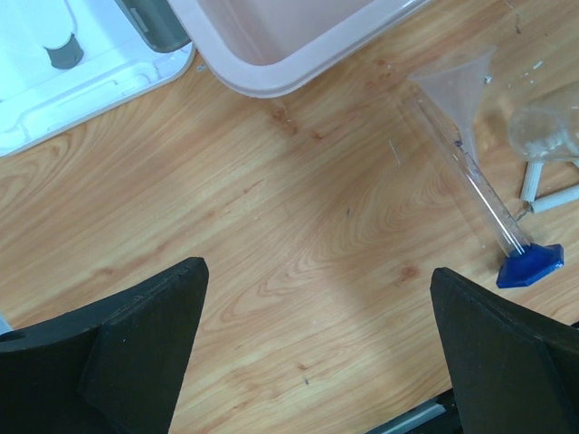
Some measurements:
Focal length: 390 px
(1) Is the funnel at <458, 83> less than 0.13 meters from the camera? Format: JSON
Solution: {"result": false}
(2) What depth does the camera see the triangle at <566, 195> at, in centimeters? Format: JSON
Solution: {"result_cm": 30.1}
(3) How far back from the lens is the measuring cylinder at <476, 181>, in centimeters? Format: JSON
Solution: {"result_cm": 31.5}
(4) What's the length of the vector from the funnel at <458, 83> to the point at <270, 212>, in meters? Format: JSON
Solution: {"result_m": 0.186}
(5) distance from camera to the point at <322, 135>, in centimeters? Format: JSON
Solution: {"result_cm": 32.6}
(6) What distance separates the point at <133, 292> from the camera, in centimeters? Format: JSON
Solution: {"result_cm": 11.0}
